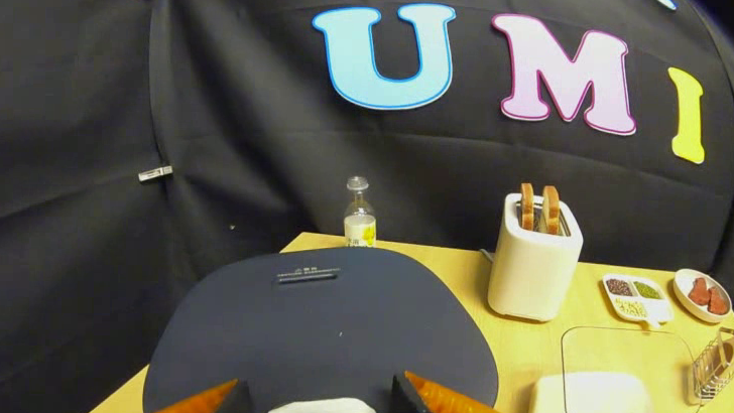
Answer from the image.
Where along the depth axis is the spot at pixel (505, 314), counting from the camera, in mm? approximately 471 mm
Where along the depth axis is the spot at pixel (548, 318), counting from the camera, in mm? approximately 435 mm
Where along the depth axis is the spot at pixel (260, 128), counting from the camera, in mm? approximately 728 mm
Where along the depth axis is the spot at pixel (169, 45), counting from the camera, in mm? approximately 679 mm
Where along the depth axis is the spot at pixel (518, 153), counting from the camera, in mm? approximately 655 mm
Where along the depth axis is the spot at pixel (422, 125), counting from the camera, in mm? approximately 676 mm
